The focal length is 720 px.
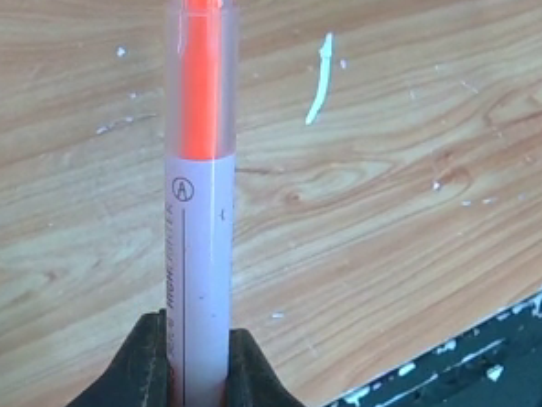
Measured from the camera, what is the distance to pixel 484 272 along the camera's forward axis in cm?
29.0

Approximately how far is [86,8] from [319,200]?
10.2 cm

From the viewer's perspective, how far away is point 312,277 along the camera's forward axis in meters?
0.257

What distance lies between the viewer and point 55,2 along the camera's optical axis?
0.729 ft

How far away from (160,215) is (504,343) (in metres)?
0.152

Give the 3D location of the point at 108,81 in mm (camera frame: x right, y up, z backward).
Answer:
(-52, 39, -228)

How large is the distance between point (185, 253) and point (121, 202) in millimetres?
132

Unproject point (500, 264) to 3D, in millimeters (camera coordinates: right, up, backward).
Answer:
(91, -25, -293)

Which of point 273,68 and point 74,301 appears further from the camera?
point 273,68

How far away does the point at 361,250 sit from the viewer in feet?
0.872

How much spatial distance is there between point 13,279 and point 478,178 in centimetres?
18.1

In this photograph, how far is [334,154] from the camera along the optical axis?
26.3cm

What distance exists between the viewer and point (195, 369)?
107 mm

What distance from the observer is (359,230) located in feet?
0.872

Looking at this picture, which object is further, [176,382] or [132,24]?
[132,24]

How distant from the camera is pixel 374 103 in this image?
27.1cm

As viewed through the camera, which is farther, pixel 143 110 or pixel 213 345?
pixel 143 110
